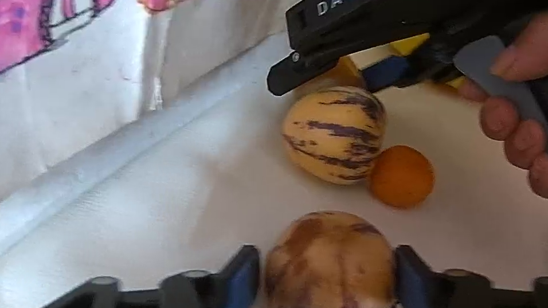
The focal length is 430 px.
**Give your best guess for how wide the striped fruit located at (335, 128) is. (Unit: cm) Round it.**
Probably around 5 centimetres.

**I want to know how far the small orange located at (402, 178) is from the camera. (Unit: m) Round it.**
Close to 0.21 metres.

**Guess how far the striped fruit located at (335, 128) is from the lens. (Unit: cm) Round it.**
Approximately 20 centimetres.

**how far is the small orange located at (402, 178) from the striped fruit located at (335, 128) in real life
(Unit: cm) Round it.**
Estimated: 4 centimetres.

